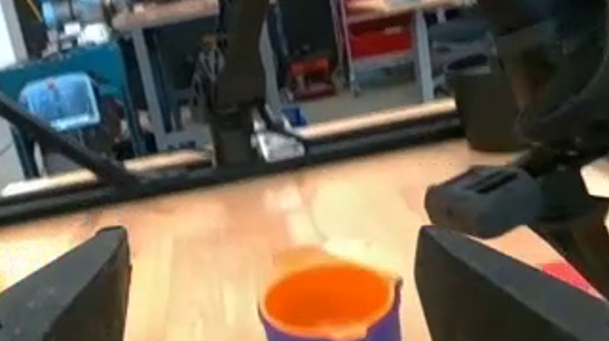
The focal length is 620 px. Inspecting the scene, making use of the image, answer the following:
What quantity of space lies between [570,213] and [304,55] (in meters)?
4.371

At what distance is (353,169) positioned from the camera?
763mm

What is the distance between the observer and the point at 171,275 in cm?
55.5

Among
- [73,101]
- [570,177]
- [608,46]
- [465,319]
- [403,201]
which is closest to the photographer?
[465,319]

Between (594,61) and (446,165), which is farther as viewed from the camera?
(446,165)

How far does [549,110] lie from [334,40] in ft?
14.372

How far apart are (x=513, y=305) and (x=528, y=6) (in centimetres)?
24.6

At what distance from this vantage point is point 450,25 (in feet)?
12.617

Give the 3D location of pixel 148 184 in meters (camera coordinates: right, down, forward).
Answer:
(-0.202, 0.018, 0.771)

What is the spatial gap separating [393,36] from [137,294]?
422.7 centimetres

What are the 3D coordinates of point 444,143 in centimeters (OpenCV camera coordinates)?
(17.1, -3.6, 80.4)

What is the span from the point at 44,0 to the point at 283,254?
250.3 centimetres

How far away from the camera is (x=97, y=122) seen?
2611 mm

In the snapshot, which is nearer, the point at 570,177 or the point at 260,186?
the point at 570,177

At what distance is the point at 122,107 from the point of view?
2724mm

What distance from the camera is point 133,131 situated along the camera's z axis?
2.749 metres

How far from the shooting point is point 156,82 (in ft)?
9.193

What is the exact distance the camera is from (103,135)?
263.5 centimetres

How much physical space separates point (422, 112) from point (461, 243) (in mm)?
771

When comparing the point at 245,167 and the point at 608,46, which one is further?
the point at 245,167

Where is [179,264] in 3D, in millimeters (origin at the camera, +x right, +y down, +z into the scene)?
(-121, 90, 579)

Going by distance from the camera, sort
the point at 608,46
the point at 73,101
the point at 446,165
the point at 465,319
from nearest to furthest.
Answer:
the point at 465,319, the point at 608,46, the point at 446,165, the point at 73,101

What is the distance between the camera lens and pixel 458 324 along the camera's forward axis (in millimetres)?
96
